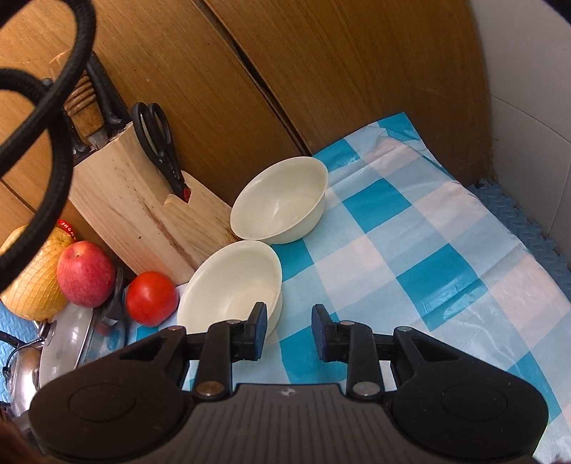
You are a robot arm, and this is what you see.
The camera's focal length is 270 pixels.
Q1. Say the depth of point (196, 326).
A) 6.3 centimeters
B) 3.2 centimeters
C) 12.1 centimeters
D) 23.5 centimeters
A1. D

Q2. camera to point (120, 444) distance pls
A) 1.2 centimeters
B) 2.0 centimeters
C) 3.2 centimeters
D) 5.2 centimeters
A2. C

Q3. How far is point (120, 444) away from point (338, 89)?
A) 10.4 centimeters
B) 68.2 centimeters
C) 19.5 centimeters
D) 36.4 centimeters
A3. D

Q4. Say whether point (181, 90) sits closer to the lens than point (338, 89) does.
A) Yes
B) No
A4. A

